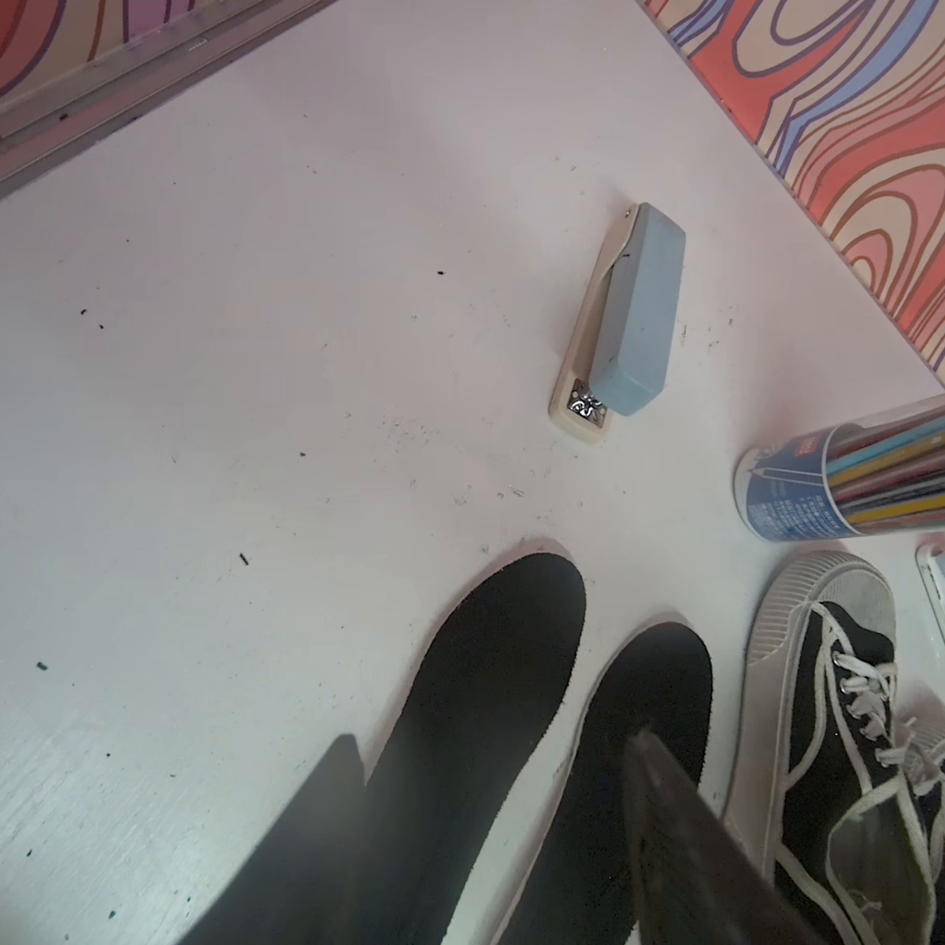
- How far is the black canvas sneakers at (827, 737) laterally from where the fingertips are?
- In the left-right direction, the black canvas sneakers at (827, 737) is displaced from the claw by 195 millimeters to the right.
- Report the distance the black canvas sneakers at (827, 737) lies ahead of the fingertips along the gripper's heading.
- Projected onto the approach axis, the distance from the fingertips to the black canvas sneakers at (827, 737) comes to 143 millimeters.
